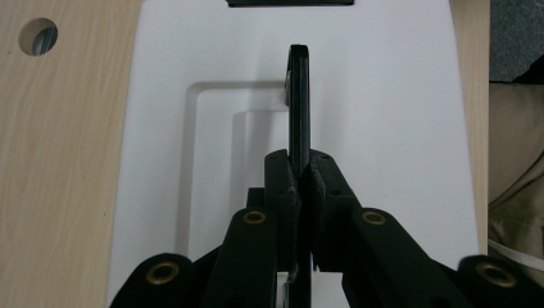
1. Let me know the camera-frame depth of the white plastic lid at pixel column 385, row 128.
approximately 18.5 cm
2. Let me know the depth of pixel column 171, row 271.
approximately 5.9 cm
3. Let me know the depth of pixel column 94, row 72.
approximately 32.6 cm
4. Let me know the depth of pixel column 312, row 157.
approximately 10.8 cm
